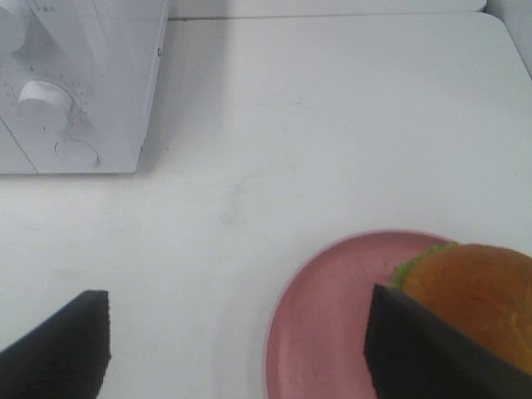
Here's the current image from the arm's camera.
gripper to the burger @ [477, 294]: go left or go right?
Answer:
right
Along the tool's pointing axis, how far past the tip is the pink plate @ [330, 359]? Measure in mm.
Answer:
approximately 174 millimeters
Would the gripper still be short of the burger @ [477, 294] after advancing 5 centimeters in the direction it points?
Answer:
yep
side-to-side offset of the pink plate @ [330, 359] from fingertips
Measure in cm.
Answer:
right by 7.2 centimeters
